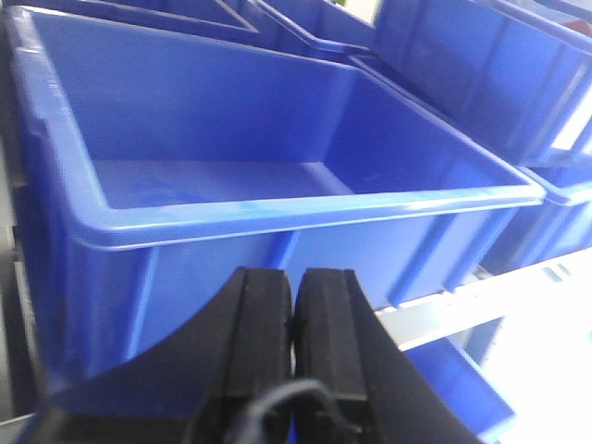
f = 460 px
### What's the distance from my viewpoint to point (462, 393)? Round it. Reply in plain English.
From where the picture was taken, point (462, 393) is about 101 cm away.

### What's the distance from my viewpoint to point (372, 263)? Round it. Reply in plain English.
From where the picture was taken, point (372, 263) is about 44 cm away.

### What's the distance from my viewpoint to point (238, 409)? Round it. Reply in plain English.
From where the picture was taken, point (238, 409) is about 7 cm away.

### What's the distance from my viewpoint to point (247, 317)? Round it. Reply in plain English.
From where the picture was taken, point (247, 317) is about 9 cm away.

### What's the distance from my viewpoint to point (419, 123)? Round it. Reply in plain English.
From where the picture was taken, point (419, 123) is about 61 cm away.

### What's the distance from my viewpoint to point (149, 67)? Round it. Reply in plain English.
From where the picture was taken, point (149, 67) is about 52 cm away.

